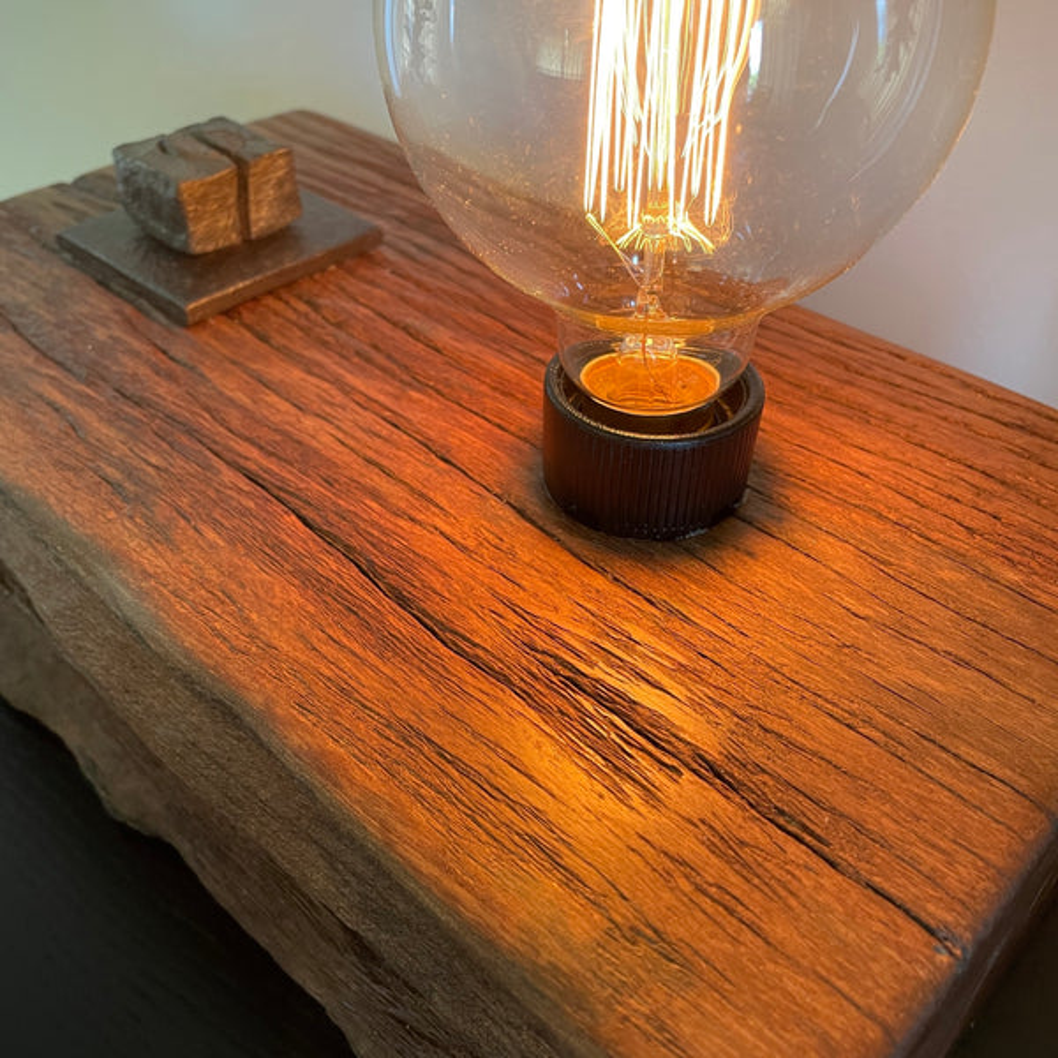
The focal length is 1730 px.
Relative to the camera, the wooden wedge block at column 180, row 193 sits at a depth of 43.1 cm.
